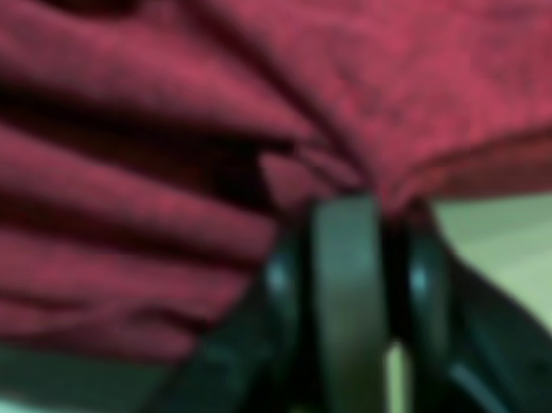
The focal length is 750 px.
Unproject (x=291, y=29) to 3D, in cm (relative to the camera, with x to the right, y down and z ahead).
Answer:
(0.3, -3.1, 13.8)

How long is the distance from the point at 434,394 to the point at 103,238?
0.079 metres

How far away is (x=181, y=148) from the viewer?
14.4 cm

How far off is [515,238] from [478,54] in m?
0.036

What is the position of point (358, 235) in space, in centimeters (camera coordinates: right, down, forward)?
(1.1, 0.4, 9.8)

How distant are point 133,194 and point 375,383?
0.066 m

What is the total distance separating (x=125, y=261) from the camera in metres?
0.144

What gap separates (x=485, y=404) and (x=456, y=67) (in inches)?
2.83

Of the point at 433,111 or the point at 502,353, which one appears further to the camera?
the point at 433,111

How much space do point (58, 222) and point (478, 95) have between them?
80mm

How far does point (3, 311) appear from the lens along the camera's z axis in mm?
144

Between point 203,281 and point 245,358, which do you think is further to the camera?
point 203,281

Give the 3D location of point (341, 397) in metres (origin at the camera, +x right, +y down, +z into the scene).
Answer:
(0.008, 0.024, 0.091)

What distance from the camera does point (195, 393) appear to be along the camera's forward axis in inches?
3.09

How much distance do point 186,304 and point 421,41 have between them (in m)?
0.062

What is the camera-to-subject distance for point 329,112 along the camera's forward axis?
0.130 metres

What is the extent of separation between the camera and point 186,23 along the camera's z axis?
0.484ft

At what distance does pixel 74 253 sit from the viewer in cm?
14.6

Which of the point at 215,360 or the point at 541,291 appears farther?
the point at 541,291

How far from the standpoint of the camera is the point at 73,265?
5.68 inches

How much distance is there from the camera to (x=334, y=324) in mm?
92
